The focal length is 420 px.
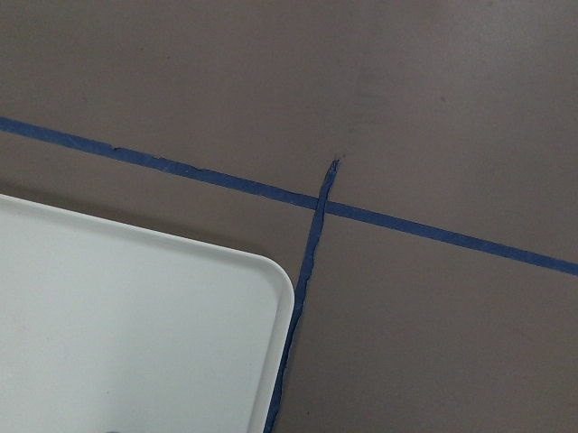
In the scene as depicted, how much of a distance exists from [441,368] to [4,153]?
0.381m

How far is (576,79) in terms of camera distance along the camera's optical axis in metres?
0.365

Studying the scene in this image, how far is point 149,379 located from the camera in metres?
0.320

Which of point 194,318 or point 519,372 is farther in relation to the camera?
point 519,372

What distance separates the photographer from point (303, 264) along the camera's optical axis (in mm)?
336

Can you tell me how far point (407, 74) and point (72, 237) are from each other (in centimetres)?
29.4

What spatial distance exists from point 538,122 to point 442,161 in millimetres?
94

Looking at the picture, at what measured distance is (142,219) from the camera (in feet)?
1.055

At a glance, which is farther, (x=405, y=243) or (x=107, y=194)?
(x=405, y=243)

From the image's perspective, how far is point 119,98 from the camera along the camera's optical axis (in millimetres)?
321

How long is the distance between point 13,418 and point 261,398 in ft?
0.601

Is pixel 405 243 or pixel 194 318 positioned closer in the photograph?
pixel 194 318

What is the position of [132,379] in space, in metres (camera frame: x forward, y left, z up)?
(0.318, 0.119, -0.122)

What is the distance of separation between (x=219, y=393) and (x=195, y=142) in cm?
19.6

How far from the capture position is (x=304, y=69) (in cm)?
33.7

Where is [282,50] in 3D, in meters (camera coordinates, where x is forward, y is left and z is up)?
(0.335, 0.006, 0.135)

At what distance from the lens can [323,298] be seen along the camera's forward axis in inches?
13.31

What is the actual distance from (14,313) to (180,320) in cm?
12.0

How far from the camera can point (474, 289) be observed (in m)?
0.353

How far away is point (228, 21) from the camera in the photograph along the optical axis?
1.084 ft

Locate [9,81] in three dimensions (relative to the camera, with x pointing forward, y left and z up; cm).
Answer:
(31.1, 20.9, 10.3)
